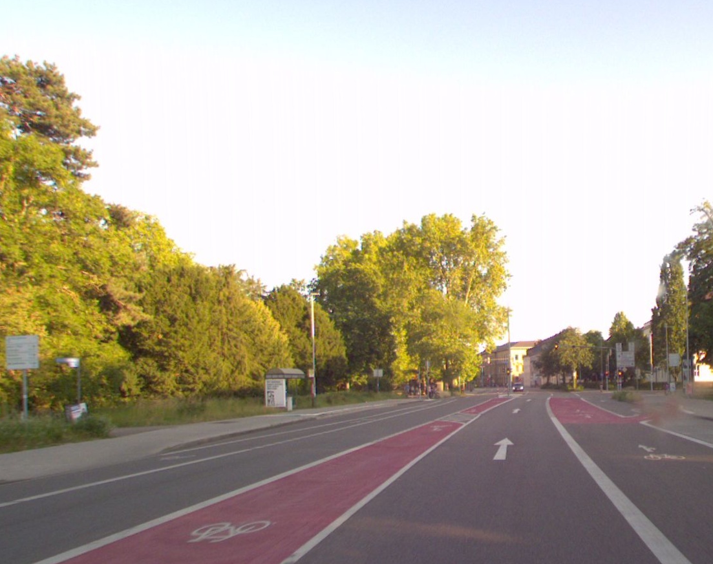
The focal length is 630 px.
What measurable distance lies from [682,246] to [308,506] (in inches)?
2241

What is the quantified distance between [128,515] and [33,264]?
3271 cm

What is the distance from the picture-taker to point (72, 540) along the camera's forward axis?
7055 mm

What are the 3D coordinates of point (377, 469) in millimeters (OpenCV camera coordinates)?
(400, 3166, 10695)

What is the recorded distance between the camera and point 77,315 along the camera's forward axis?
137ft

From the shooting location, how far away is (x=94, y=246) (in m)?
43.6

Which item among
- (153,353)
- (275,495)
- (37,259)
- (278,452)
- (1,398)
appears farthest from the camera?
(153,353)

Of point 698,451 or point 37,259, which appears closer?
point 698,451

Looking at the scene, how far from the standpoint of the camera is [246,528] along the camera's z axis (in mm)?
6866

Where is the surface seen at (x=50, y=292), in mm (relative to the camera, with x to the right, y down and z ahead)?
(-15171, 903, 38077)

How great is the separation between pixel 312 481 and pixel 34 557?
423 centimetres

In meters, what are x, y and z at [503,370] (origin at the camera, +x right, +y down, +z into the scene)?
(16.38, 9.41, 66.92)

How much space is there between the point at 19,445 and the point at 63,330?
19.3m

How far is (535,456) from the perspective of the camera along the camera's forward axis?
38.5 ft

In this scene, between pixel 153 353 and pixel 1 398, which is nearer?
pixel 1 398

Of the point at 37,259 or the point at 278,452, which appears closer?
the point at 278,452

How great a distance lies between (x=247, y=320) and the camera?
78800 millimetres

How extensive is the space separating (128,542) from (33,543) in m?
1.10

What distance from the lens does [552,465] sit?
10304 millimetres

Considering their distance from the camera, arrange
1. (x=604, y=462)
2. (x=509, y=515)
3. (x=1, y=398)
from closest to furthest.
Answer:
(x=509, y=515)
(x=604, y=462)
(x=1, y=398)

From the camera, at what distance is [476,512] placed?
6.74 m

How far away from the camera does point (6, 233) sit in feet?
126

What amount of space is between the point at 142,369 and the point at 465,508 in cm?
6818
